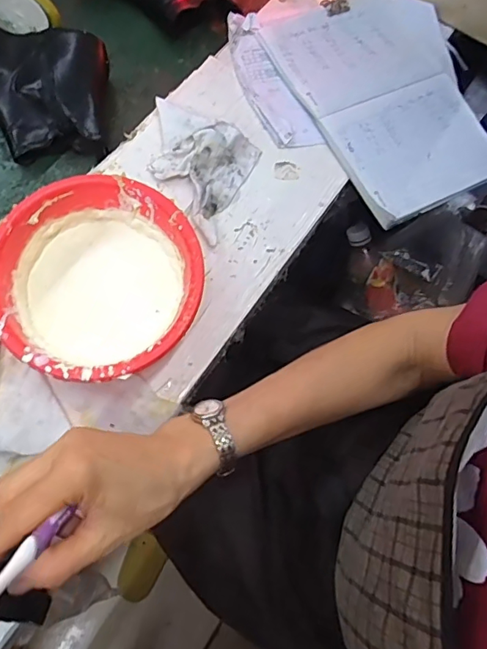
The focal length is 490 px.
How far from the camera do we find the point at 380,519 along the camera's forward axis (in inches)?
13.02

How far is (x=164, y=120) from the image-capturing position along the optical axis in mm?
548

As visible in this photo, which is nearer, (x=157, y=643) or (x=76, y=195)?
(x=76, y=195)

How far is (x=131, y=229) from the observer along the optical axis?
49.2 cm

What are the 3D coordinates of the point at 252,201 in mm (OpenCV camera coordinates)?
(9, -142, 546)

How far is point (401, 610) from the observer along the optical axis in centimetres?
26.6

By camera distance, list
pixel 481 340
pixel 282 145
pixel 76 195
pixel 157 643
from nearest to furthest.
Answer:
1. pixel 481 340
2. pixel 76 195
3. pixel 282 145
4. pixel 157 643

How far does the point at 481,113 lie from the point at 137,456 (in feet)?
2.500

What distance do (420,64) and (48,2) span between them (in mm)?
485

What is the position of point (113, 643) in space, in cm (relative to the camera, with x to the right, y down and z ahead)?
(-27.8, 65.9, 109.8)

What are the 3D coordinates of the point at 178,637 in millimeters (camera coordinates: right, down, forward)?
(-148, 663, 1139)

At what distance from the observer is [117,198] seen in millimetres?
464

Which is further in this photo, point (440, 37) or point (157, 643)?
point (157, 643)

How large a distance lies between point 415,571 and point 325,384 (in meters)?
0.148

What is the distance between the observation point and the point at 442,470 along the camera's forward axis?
0.270 metres

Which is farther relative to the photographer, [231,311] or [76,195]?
[231,311]

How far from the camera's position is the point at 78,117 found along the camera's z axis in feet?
1.757

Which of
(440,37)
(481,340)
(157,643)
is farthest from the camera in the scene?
(157,643)

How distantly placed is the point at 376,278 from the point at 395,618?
1.580 feet

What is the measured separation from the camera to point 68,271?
473mm

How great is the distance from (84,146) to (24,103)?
0.084 meters

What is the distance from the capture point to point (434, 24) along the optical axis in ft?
2.150

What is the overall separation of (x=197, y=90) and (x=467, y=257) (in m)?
0.402
